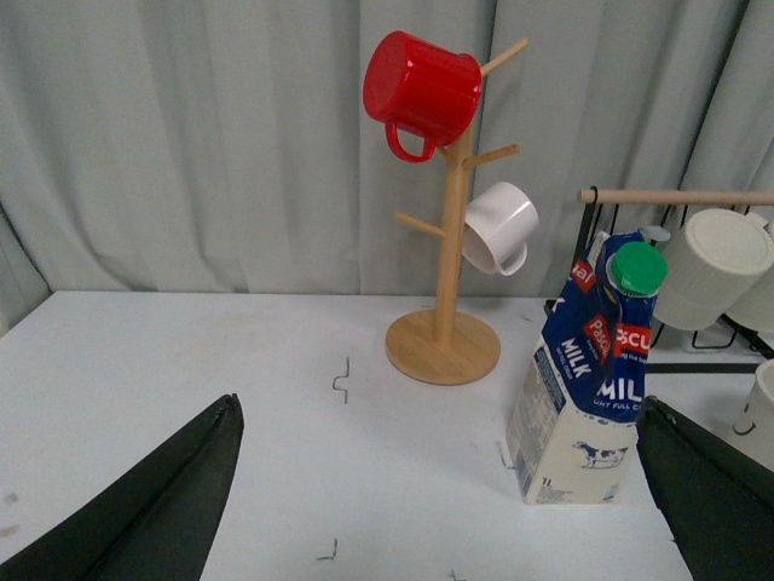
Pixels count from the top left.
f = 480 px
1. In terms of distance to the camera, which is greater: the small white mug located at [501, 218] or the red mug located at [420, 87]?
The small white mug
